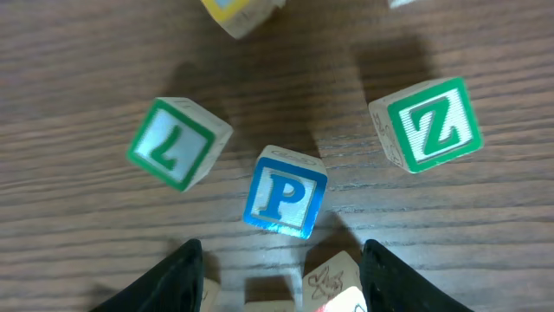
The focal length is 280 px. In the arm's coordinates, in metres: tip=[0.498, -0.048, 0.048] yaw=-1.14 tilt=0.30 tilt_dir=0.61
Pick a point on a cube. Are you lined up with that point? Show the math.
Cube: pixel (182, 138)
Spot straight below the gripper: (279, 227)
Error right in the picture ≈ -0.040 m
Error up in the picture ≈ 0.037 m
Picture right, in the arm's axes = (cos(yaw), sin(yaw)) = (cos(-1.14), sin(-1.14)) = (0.418, -0.909)
Picture up, in the arm's axes = (-sin(yaw), cos(yaw)) = (0.909, 0.418)
Move = error right · picture right + error up · picture up = -0.040 · (0.418, -0.909) + 0.037 · (0.909, 0.418) = (0.017, 0.052) m
Goal = tip + move = (0.498, -0.048) + (0.017, 0.052) = (0.515, 0.004) m
Length of the move = √(0.017² + 0.052²) = 0.055 m
Lined up (within 0.02 m)? 0.055 ≥ 0.02, so no
